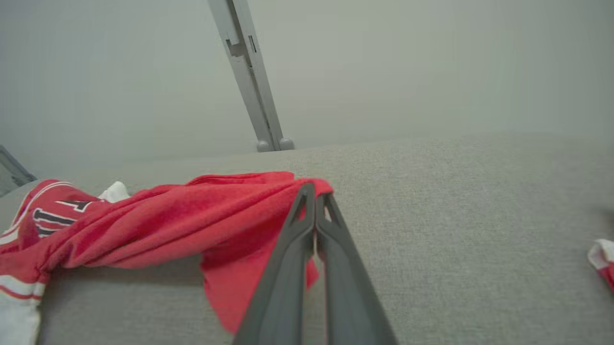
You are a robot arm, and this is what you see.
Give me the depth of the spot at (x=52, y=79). 0.629 metres
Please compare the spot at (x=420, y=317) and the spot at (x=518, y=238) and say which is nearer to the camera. the spot at (x=420, y=317)
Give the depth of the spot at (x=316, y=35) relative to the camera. 0.511 metres
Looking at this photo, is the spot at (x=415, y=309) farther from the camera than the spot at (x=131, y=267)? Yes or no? no
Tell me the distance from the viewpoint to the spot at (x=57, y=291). 0.216 metres
